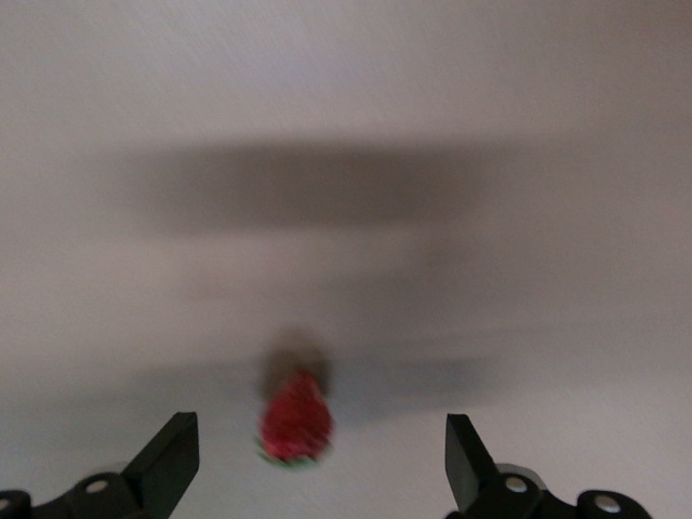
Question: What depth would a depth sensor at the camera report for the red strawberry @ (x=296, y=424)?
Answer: 0.166 m

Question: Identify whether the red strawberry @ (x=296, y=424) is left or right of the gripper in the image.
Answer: left

